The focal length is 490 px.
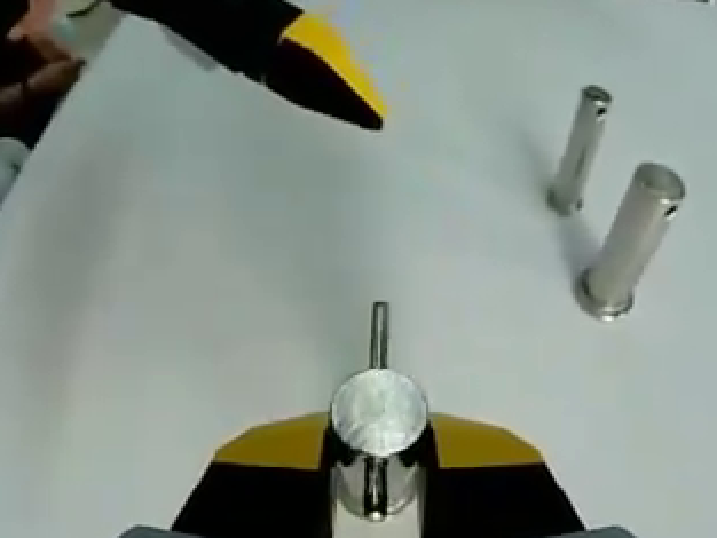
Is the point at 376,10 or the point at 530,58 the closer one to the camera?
the point at 530,58

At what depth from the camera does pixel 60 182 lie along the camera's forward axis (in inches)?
9.60

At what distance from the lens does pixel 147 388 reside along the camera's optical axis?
0.165 metres

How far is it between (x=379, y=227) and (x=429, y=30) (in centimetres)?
22.3

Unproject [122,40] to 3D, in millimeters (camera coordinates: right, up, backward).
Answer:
(-219, 205, -375)

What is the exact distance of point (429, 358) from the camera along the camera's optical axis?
0.173m

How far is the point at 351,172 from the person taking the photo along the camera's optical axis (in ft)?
0.789

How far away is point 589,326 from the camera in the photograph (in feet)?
0.583

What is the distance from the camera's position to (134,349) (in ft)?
0.577

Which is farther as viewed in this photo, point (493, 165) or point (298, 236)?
point (493, 165)

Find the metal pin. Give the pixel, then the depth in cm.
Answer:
(379, 413), 10.0 cm

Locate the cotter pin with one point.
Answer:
(379, 335)

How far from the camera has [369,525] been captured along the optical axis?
13.5 cm

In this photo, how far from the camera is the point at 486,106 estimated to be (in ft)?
0.910

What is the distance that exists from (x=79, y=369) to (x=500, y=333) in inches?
6.46

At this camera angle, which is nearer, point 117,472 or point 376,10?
point 117,472

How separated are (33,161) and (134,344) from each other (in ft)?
0.576

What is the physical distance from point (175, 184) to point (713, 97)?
393mm

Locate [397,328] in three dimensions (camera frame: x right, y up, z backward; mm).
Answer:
(15, -22, -182)
